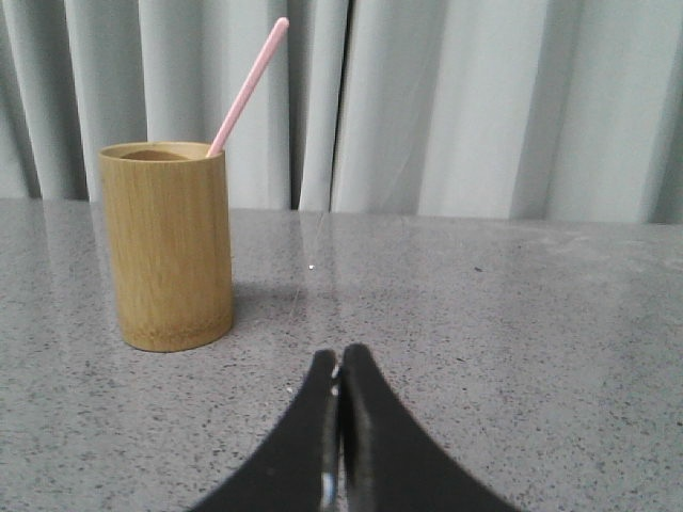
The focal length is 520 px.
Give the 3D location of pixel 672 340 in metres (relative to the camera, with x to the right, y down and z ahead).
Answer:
(0.248, 0.072, 0.392)

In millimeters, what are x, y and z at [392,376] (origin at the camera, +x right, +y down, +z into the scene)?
(35, 85, 336)

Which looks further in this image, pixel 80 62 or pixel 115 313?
pixel 80 62

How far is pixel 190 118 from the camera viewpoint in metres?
0.687

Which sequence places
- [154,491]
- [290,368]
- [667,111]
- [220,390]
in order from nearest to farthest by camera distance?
1. [154,491]
2. [220,390]
3. [290,368]
4. [667,111]

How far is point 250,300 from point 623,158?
519mm

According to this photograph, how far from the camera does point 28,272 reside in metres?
0.477

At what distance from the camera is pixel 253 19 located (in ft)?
2.045

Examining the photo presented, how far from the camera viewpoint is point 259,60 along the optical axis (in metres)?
0.333

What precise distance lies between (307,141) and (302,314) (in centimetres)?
32.3

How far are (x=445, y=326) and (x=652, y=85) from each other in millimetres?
452

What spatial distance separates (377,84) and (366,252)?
0.755 ft

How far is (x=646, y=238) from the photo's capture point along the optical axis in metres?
0.634

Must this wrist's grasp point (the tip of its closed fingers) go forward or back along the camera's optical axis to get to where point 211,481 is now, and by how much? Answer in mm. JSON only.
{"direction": "forward", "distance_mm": 133}

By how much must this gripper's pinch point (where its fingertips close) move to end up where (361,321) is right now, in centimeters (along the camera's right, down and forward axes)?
(1.5, 2.8, 28.9)

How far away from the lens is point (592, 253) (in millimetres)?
576

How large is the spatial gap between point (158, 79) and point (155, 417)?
1.582ft

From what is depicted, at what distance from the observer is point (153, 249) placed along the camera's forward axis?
1.075 feet

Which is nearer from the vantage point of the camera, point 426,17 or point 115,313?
point 115,313

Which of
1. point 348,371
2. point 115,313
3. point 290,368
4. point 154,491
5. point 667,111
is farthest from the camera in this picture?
point 667,111

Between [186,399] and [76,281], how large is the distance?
21.7 cm

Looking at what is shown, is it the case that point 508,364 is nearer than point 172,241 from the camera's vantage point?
No

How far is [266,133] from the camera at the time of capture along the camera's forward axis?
66.5cm

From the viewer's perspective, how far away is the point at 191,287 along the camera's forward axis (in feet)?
1.126

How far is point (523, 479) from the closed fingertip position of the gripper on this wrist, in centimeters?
18.4

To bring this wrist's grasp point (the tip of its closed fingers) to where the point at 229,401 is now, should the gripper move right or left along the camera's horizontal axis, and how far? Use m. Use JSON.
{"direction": "left", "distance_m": 0.066}

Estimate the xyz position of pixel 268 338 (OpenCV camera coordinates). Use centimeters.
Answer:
(-5.0, 6.8, 37.4)
